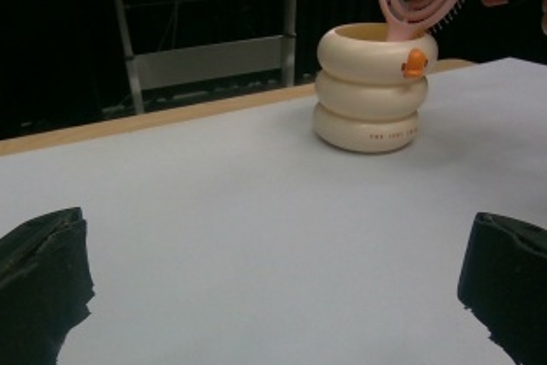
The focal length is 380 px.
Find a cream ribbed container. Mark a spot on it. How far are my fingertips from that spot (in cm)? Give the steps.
Where the fingertips would meet: pixel (273, 233), depth ≈ 11.2 cm
Cream ribbed container: pixel (370, 81), depth ≈ 31.4 cm
Ahead = object depth - fingertip depth = 31.4 - 11.2 = 20.2 cm
Right of the fingertips ≈ 10.1 cm
Down from the fingertips ≈ -11.4 cm
Straight-line distance = √(ahead² + right² + down²) = √(20.2² + 10.1² + (-11.4)²) = 25.3 cm
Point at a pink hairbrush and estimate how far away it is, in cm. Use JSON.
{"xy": [418, 21], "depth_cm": 31.2}
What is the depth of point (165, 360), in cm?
18.9
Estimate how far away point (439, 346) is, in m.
0.190
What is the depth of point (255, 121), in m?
0.423
